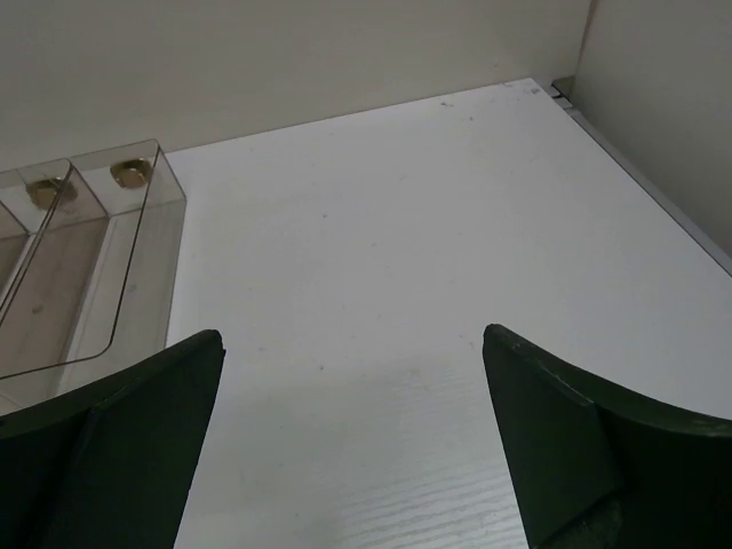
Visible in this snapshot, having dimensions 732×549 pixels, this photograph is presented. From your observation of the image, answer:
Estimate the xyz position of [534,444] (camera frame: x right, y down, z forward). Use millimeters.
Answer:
(38, 38, 103)

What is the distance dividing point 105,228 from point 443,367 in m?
0.35

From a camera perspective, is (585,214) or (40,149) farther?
(40,149)

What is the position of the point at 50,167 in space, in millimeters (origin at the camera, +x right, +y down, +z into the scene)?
(-285, -99, 401)

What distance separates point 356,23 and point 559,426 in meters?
0.46

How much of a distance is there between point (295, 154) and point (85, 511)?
431 millimetres

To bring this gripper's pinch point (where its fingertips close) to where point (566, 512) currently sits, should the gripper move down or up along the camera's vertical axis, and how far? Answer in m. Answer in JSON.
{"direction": "down", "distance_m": 0.027}

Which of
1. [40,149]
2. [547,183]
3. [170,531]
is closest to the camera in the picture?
[170,531]

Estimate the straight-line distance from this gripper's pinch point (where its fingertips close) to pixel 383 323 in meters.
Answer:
0.17

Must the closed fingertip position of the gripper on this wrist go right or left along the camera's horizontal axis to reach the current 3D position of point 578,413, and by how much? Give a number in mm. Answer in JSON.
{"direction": "right", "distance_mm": 43}

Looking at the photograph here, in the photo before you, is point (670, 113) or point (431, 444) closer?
point (431, 444)

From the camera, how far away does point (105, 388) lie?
0.09m

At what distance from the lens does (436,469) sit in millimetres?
246

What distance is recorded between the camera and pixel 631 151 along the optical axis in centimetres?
45.2

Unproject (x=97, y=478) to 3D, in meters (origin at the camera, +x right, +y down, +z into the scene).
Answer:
(-0.049, 0.036, 0.080)

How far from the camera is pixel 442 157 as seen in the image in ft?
1.44

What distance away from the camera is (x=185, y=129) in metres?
0.49

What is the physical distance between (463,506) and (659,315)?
18.0 centimetres

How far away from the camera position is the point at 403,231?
1.231 ft

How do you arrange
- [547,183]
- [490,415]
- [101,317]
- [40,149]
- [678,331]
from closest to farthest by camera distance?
[490,415], [678,331], [101,317], [547,183], [40,149]

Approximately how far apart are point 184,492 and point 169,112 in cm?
46.0

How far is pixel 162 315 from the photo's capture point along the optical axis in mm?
340

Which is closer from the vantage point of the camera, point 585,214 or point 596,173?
point 585,214

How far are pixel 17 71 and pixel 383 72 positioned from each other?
0.36m

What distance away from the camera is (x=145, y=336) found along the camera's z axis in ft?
0.99

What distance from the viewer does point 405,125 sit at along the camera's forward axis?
48.4cm

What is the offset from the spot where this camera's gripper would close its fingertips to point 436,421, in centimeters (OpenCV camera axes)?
(4.5, 6.5, 11.5)
